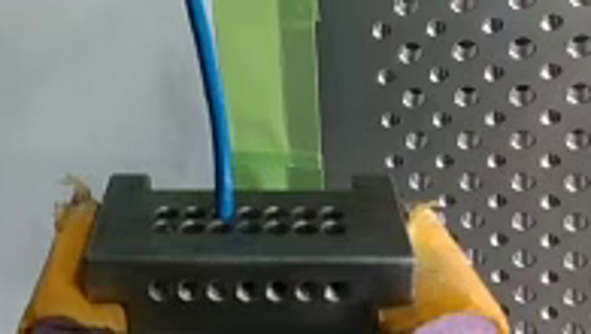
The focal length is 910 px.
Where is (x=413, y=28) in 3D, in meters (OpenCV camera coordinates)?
(0.044, -0.052, 0.344)

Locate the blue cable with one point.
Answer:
(198, 13)

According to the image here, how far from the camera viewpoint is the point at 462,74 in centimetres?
35.2

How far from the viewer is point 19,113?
41.2cm

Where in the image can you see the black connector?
(250, 238)

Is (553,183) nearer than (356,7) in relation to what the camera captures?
No

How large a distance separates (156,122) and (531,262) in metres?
0.172

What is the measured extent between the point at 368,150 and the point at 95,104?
122 millimetres

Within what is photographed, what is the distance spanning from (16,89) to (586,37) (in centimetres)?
24.0

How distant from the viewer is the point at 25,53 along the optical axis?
388 mm

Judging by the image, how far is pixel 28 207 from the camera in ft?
1.484

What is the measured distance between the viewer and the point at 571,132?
360mm

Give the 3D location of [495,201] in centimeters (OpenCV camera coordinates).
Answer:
(8.3, 1.4, 38.7)

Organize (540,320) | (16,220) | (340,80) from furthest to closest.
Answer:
(16,220), (540,320), (340,80)

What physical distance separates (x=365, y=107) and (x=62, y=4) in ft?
0.431

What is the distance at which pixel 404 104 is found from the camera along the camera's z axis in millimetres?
364

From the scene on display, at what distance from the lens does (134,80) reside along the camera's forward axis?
38.4 centimetres

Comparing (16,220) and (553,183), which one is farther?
(16,220)

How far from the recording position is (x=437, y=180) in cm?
38.2
